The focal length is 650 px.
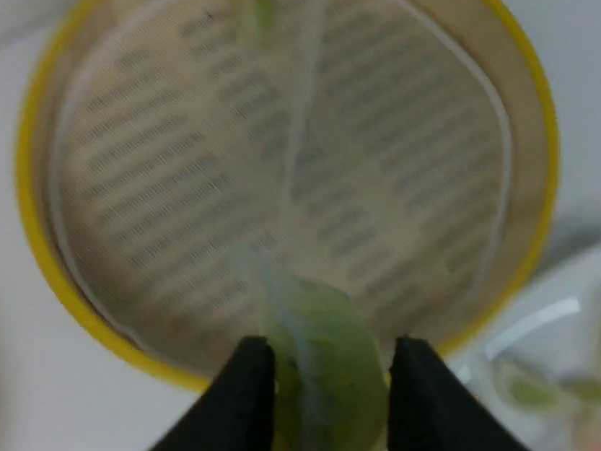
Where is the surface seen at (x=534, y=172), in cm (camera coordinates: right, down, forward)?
(12.4, -2.8, 34.2)

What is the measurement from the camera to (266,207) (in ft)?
1.051

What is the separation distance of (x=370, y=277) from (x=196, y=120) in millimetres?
116

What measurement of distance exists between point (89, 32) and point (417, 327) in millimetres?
213

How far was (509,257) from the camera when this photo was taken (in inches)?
12.95

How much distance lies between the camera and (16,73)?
0.351m

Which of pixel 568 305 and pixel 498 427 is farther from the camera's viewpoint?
pixel 568 305

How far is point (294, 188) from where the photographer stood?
1.068 ft

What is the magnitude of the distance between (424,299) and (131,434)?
0.161 meters

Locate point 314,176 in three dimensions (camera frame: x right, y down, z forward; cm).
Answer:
(0.7, -2.5, 33.0)

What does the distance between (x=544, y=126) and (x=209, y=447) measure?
305mm

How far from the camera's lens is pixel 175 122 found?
0.322 m

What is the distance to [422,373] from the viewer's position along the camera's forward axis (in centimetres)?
9.9

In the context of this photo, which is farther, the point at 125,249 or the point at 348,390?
the point at 125,249

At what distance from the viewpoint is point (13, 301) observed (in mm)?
331

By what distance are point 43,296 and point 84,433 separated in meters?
0.071

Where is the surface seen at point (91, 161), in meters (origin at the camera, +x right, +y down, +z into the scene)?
(-0.097, -0.030, 0.307)

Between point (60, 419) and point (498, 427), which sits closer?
point (498, 427)

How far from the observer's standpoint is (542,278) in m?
0.382

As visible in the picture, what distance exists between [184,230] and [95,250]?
4.1 centimetres

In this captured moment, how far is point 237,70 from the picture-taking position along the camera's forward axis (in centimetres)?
33.7
